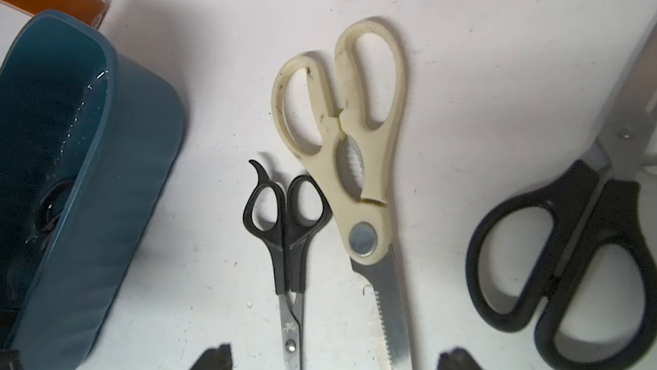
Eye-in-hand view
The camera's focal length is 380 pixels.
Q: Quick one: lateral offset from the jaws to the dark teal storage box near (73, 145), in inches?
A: 8.4 inches left
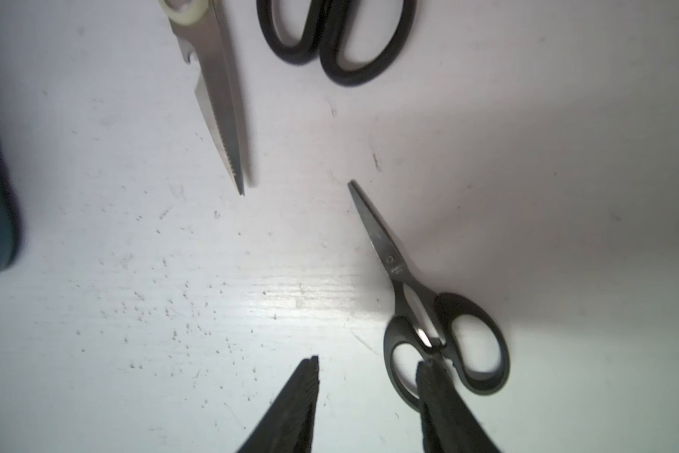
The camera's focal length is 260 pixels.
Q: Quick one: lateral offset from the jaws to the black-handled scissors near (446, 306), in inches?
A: 1.5 inches right
